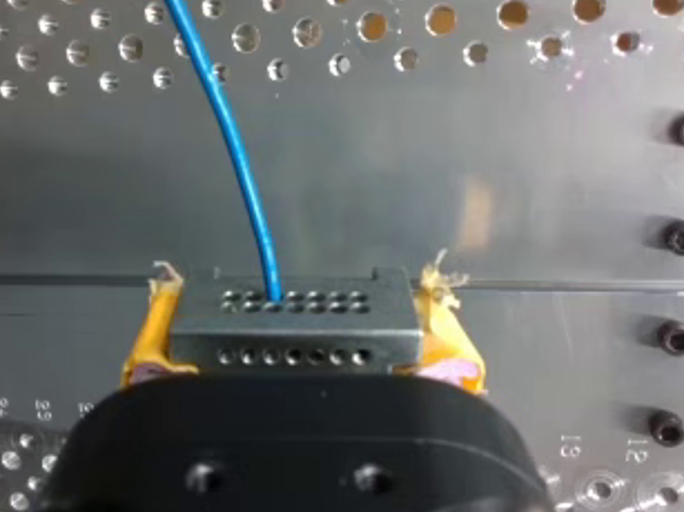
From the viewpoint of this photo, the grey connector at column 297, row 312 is 11 centimeters away.
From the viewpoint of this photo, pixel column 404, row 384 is 9 centimeters away.
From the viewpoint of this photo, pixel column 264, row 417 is 8 centimeters away.
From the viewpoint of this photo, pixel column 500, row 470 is 8 centimeters away.
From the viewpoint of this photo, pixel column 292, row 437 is 8 centimeters away.
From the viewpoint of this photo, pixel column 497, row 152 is 20 centimeters away.
